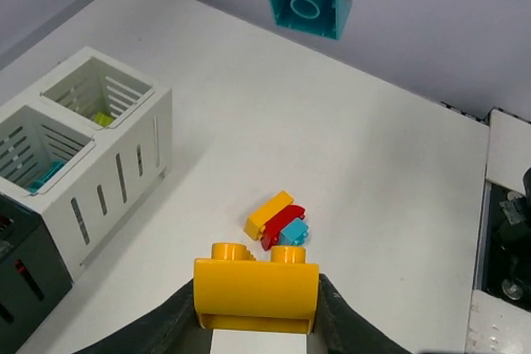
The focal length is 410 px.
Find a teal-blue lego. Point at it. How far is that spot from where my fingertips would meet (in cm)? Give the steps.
Where the fingertips would meet: pixel (254, 283), depth ≈ 14.9 cm
Teal-blue lego: pixel (308, 3), depth ≈ 17.5 cm
Ahead = object depth - fingertip depth = 17.5 - 14.9 = 2.6 cm
Right of the fingertips ≈ 2.2 cm
Down from the fingertips ≈ -11.6 cm
Total distance = sqrt(ahead^2 + right^2 + down^2) = sqrt(2.6^2 + 2.2^2 + (-11.6)^2) = 12.1 cm
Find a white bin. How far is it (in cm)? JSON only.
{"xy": [43, 132], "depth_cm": 39.6}
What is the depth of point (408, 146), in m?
0.644
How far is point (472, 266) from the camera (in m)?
0.548
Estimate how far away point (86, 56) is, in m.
0.420
